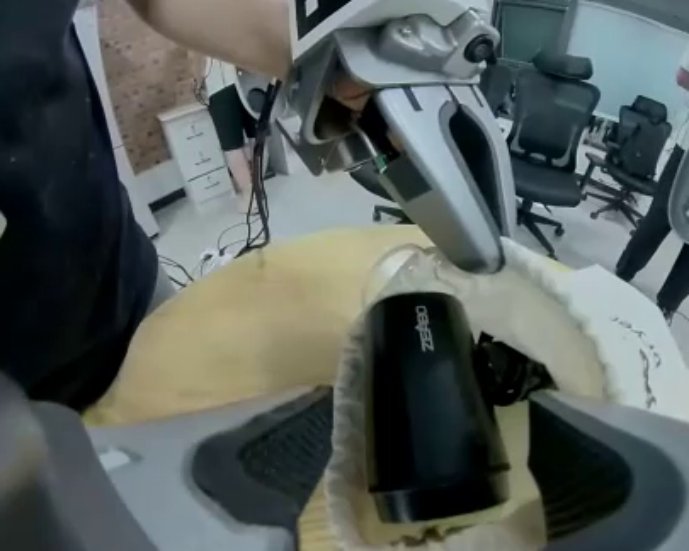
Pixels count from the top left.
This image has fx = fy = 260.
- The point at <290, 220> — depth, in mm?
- 1776 mm, roughly.
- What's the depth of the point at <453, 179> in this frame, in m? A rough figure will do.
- 0.10 m, roughly.
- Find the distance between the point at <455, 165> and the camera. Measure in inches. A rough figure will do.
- Around 4 in.
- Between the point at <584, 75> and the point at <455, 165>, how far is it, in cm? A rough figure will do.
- About 174 cm.
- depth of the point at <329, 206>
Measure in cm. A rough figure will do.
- Somewhere near 183 cm.
